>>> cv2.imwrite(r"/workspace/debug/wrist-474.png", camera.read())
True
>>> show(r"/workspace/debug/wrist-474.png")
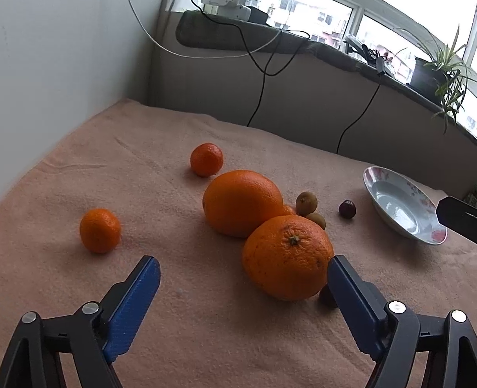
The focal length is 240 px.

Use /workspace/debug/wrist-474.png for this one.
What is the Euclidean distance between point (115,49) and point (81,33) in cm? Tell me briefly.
Going straight from point (115,49) to point (81,33) covers 11.1 centimetres.
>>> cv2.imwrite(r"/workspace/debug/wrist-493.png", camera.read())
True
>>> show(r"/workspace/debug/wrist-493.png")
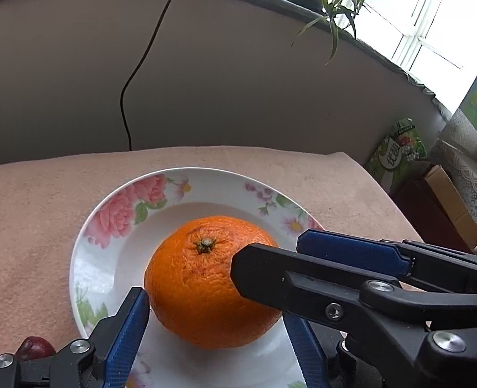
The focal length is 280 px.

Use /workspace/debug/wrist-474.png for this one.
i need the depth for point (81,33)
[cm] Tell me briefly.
Point (81,33) is at a depth of 21.2 centimetres.
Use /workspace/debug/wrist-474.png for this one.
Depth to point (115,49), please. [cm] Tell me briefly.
The camera is separated from point (115,49) by 31.7 centimetres.
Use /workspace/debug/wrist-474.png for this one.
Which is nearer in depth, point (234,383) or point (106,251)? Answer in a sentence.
Looking at point (234,383) and point (106,251), what sits nearer the lens is point (234,383).
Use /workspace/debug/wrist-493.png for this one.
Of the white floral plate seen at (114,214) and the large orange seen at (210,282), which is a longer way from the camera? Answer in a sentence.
Comparing how far the white floral plate seen at (114,214) and the large orange seen at (210,282) are from the camera, the farther is the white floral plate.
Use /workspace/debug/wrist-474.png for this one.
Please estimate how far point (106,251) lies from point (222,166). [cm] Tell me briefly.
The straight-line distance between point (106,251) and point (222,166) is 19.1 centimetres.
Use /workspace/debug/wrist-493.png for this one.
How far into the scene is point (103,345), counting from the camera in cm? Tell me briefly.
The photo places point (103,345) at a depth of 7.1 centimetres.
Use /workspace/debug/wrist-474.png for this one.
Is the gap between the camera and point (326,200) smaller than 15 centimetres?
no
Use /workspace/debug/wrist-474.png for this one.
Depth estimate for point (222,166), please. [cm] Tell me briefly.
The z-distance from the camera to point (222,166) is 32.1 centimetres.
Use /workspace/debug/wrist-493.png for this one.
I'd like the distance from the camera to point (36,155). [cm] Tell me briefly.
The camera is separated from point (36,155) by 31.9 centimetres.
